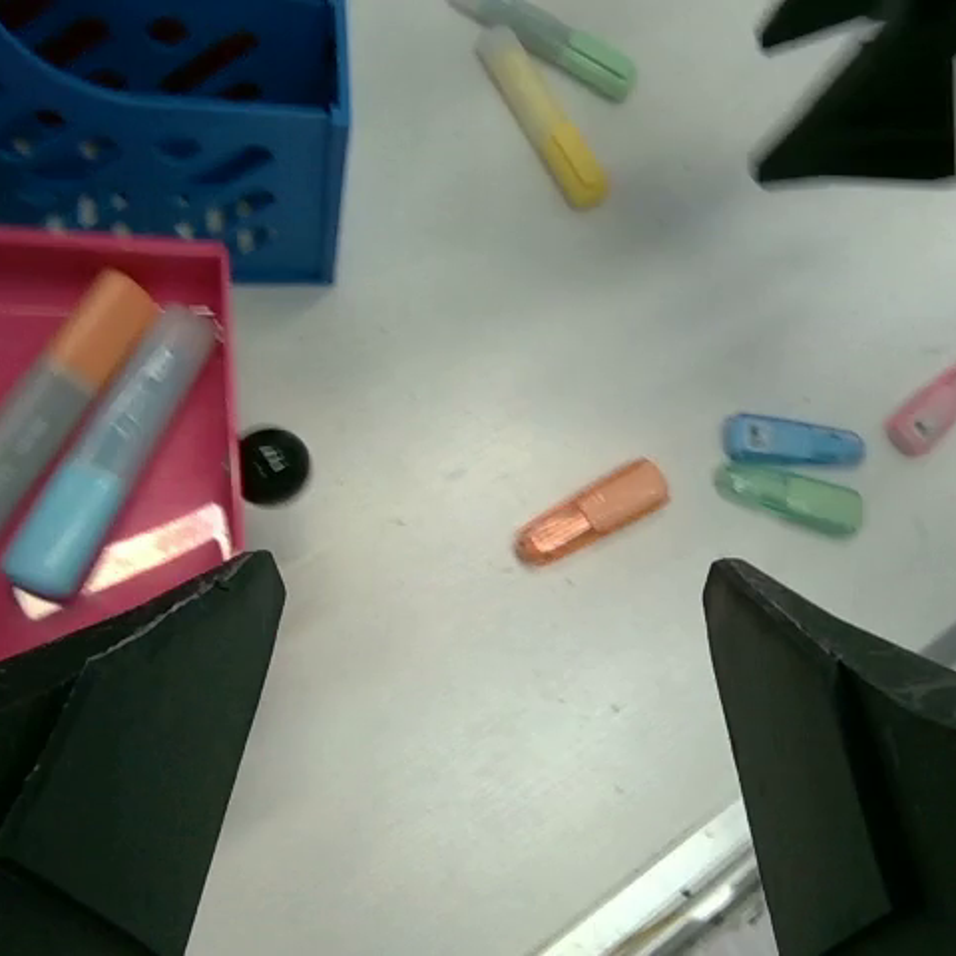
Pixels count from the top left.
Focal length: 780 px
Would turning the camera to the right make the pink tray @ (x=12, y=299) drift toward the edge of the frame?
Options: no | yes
yes
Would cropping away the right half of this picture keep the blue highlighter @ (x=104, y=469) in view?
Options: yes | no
yes
